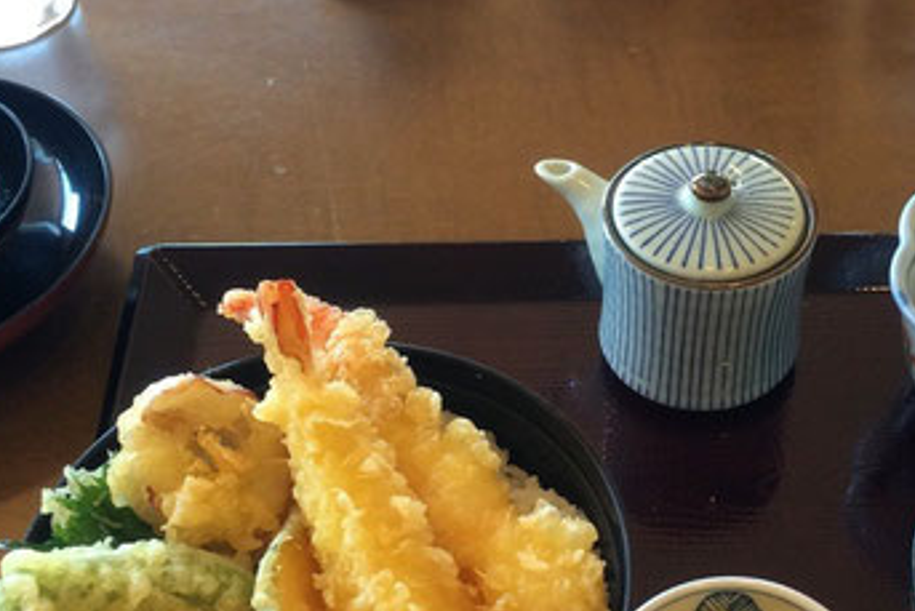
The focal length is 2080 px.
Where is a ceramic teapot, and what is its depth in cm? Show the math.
Position in the image: (694, 268)
Edges: (654, 150), (742, 404)
Apparent size = sqrt((742 - 654)^2 + (404 - 150)^2) = 269 px
Real size: about 7.6 cm
Distance from the camera = focal length * real size / apparent size = 2080 * 7.6 / 269 = 58.8 cm
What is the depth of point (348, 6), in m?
0.766
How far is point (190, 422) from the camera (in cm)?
51.6
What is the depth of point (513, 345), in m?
0.635
